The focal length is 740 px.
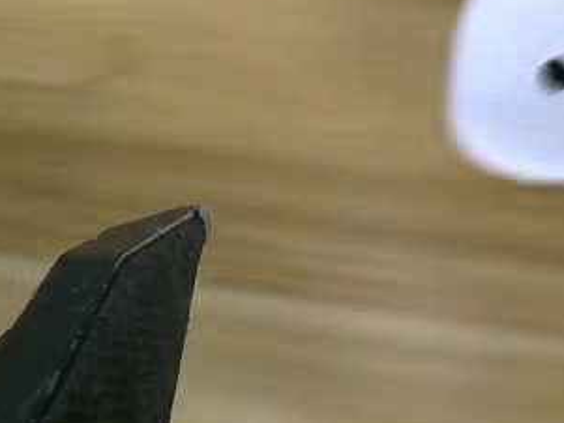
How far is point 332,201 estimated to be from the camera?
0.222m

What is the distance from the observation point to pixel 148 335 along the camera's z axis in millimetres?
84

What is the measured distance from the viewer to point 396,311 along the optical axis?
22.3 cm

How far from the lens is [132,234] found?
9.2 cm

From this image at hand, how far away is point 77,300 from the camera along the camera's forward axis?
0.244 ft

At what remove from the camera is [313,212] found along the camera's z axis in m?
0.224

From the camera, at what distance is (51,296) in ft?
0.251

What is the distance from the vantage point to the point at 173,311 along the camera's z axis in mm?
94
